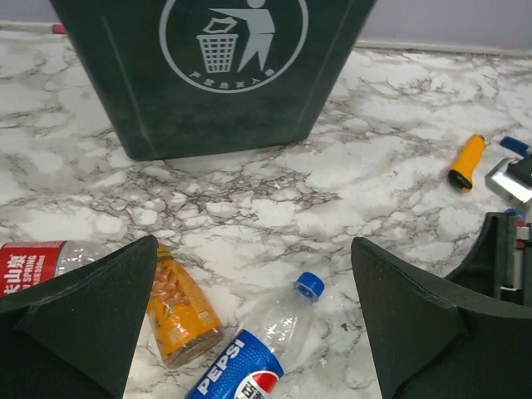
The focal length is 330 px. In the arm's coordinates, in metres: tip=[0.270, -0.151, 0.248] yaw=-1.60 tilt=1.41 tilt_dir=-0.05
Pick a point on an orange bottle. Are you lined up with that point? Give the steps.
Orange bottle: pixel (185, 323)
Spot straight below the gripper: (229, 332)
Gap right in the picture ≈ -0.041 m
Gap up in the picture ≈ -0.004 m
Picture right, in the arm's axes = (cos(yaw), sin(yaw)) = (cos(-1.60), sin(-1.60)) = (-0.029, -1.000)
Picture up, in the arm's axes = (-sin(yaw), cos(yaw)) = (1.000, -0.029)
Move = gap right * picture right + gap up * picture up = -0.041 * (-0.029, -1.000) + (-0.004) * (1.000, -0.029) = (-0.003, 0.041) m
Goal = tip + move = (0.270, -0.151) + (-0.003, 0.041) = (0.267, -0.110) m
Distance to move = sqrt((-0.003)^2 + 0.041^2) = 0.041 m
Lined up (within 0.02 m)? 0.041 >= 0.02, so no
